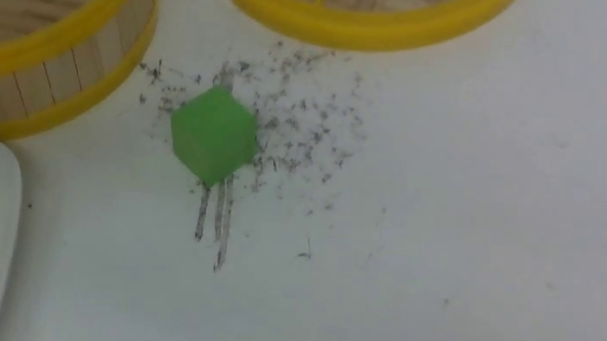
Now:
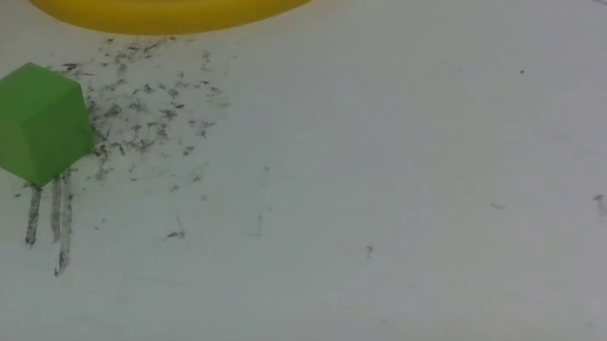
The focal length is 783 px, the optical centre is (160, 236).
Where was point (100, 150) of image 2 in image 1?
[258, 161]
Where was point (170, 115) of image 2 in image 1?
[317, 138]
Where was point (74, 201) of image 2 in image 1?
[233, 206]
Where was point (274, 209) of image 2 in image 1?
[381, 248]
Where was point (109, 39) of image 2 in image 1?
[279, 42]
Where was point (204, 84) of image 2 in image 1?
[350, 111]
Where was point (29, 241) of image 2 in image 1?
[197, 236]
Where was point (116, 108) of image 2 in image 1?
[275, 121]
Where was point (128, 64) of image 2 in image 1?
[291, 74]
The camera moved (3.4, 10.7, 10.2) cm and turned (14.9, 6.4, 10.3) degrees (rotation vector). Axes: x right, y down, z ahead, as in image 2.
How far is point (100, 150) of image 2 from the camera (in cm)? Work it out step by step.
Same point in image 1: (258, 161)
Lens distortion: small
With the camera's turn undone = (258, 161) rotated by (-14.9, -6.4, -10.3) degrees = (174, 356)
Shift in y = 356 − 150 = 206 px
Pixels from centre = 356 − 236 = 120 px
Depth = (focal length × move down − pixels from centre × move ahead) ÷ shift = (783 × 10.7 − 120 × 10.2) ÷ 206 = (8378.1 − 1224) ÷ 206 = 7154.1 ÷ 206 = 34.7 cm
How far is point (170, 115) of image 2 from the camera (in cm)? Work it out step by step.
Same point in image 1: (317, 138)
Lens distortion: small
With the camera's turn undone = (317, 138) rotated by (-14.9, -6.4, -10.3) degrees = (226, 323)
Shift in y = 323 − 115 = 208 px
Pixels from centre = 323 − 236 = 87 px
Depth = (focal length × move down − pixels from centre × move ahead) ÷ shift = (783 × 10.7 − 87 × 10.2) ÷ 208 = (8378.1 − 887.4) ÷ 208 = 7490.7 ÷ 208 = 36.0 cm
